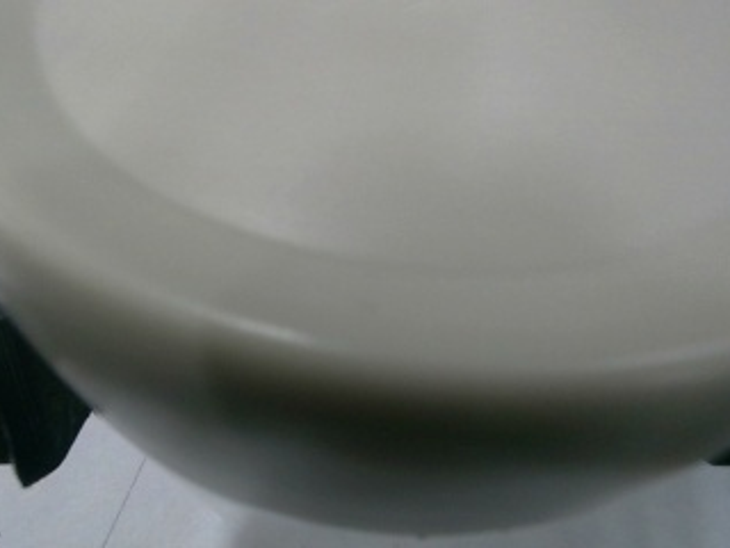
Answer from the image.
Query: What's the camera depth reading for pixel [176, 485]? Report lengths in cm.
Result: Looking through the camera, pixel [176, 485] is about 16.1 centimetres away.
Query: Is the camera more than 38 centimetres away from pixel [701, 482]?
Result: No
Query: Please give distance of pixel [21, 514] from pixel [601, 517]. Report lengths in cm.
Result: Pixel [21, 514] and pixel [601, 517] are 19.1 centimetres apart.
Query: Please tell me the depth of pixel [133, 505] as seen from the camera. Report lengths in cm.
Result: The depth of pixel [133, 505] is 15.6 centimetres.
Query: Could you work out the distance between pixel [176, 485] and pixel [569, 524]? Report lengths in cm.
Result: Taking depth into account, pixel [176, 485] and pixel [569, 524] are 13.1 centimetres apart.
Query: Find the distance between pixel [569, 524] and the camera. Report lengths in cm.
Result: Seen from the camera, pixel [569, 524] lies at a depth of 16.8 centimetres.
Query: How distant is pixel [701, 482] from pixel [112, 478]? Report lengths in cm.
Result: The segment joining pixel [112, 478] and pixel [701, 482] has a length of 20.1 centimetres.
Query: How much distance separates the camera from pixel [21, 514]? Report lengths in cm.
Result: The z-distance from the camera to pixel [21, 514] is 15.0 centimetres.
